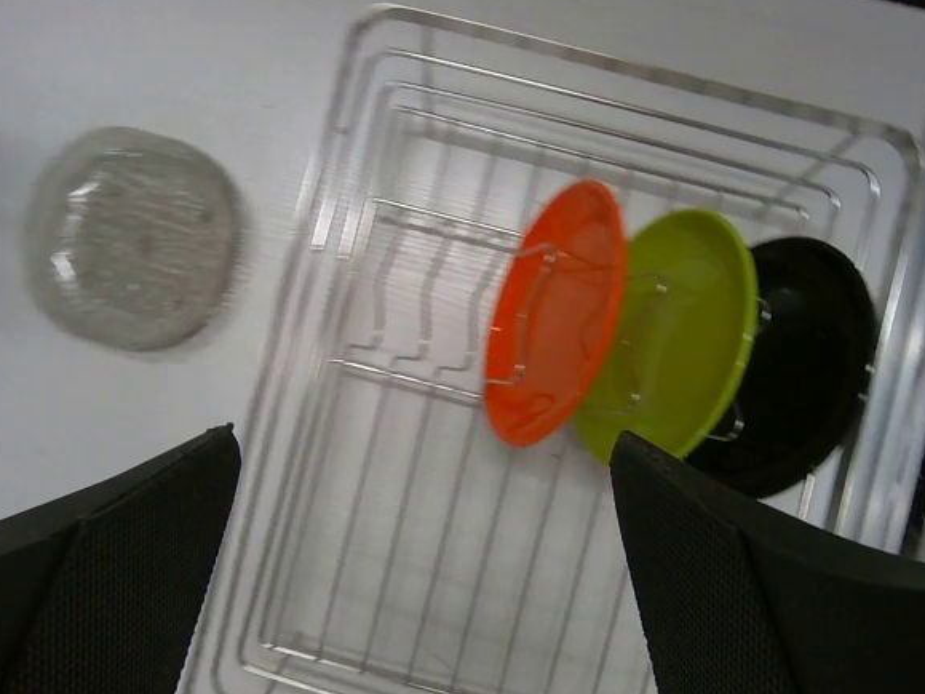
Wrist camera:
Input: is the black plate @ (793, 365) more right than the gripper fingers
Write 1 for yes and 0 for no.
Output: 1
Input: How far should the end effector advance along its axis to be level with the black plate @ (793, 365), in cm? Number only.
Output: 12.5
